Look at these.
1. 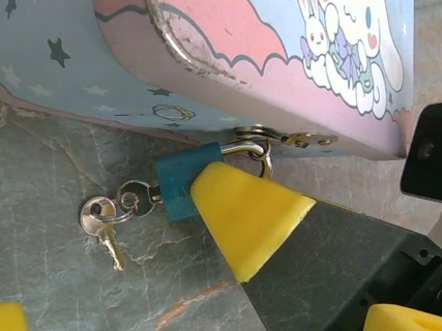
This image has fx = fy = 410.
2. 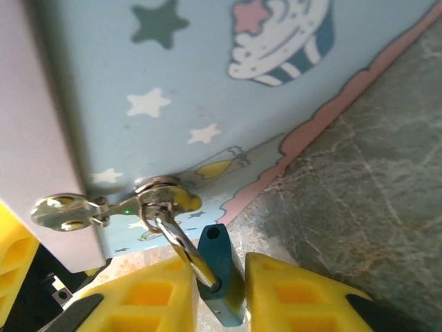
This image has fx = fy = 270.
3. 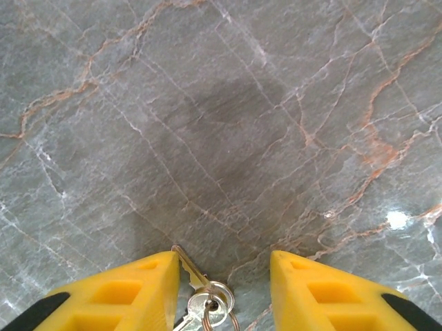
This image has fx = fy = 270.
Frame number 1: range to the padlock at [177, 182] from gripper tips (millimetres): 65
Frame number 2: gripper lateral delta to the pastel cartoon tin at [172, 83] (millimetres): left by 9
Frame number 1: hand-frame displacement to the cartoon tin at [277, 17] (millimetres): right by 19; up by 63; forward by 34
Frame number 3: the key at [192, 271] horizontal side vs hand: left
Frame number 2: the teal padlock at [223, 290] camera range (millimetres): 81
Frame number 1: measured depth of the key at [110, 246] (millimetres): 151
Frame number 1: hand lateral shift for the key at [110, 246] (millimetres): left by 31
